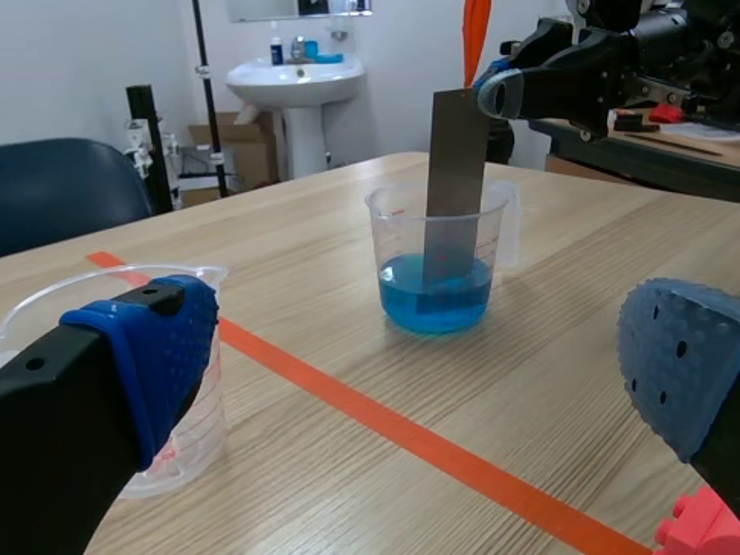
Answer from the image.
Compute the depth of the surface at (348, 102) in camera coordinates. Use inches.
About 106.0 inches.

Estimate depth: the surface at (669, 368). Use inches.
About 3.8 inches.

What is the depth value of the surface at (682, 410) (inches)?
About 3.7 inches.

From where the camera is, is the surface at (215, 417) the more distant one compared to the surface at (220, 19)? Write 1 for yes and 0 for no.
0

Find the distance between the surface at (127, 263) and the camera. Use inches.
About 21.7 inches.

